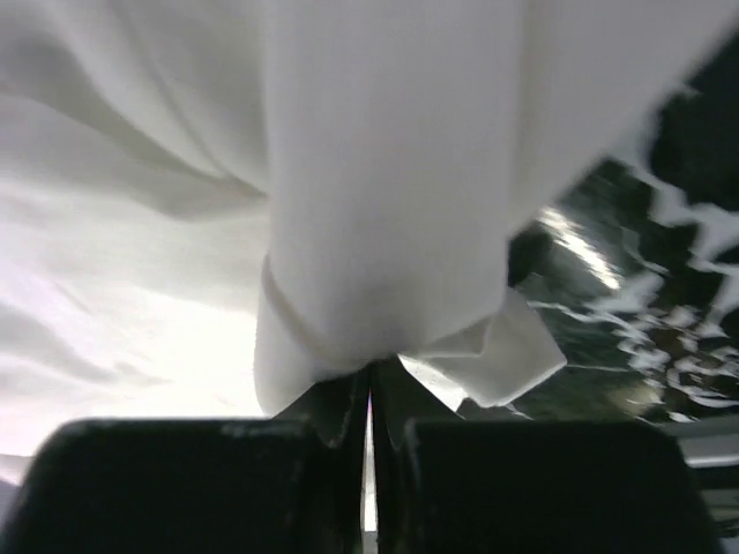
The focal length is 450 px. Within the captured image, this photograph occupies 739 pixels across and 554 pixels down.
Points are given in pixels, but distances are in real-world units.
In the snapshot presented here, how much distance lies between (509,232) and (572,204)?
0.048ft

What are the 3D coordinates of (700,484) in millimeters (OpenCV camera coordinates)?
(149, 92, 204)

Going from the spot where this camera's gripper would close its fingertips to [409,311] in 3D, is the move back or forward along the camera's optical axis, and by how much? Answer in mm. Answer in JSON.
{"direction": "back", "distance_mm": 38}

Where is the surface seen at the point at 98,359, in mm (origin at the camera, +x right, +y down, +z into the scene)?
(-100, 28, 162)

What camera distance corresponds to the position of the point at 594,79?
0.235ft

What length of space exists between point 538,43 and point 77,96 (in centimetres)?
8.7

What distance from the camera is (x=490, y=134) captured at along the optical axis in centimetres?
8.2

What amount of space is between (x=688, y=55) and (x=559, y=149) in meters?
0.023

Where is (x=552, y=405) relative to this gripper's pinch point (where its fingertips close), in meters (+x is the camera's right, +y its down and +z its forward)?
(0.070, 0.028, 0.024)

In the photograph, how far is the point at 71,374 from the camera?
0.169 meters

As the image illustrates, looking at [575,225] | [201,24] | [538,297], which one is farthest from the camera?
[538,297]

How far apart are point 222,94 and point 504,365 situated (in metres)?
0.099

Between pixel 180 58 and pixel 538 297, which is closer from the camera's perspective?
pixel 180 58

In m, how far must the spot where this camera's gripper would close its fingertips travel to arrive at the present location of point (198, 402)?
0.085

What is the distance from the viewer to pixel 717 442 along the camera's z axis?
0.586ft

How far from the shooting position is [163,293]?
0.134 m

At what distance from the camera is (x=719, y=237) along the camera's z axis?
0.305 feet

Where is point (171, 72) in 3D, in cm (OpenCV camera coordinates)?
(-3.7, -3.9, 8.2)

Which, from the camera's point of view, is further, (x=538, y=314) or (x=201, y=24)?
(x=538, y=314)

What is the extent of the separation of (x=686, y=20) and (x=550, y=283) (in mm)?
63

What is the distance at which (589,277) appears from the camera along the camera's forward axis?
10.9 cm

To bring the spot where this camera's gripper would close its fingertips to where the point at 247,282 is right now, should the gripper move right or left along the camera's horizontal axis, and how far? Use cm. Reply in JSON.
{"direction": "left", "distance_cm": 3.3}

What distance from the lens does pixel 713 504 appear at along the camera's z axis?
20.6 cm

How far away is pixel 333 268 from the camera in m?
0.102

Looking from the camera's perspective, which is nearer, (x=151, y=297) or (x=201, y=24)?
(x=201, y=24)

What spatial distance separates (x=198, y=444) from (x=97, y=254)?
0.113m

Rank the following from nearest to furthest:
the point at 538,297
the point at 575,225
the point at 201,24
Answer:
the point at 201,24
the point at 575,225
the point at 538,297
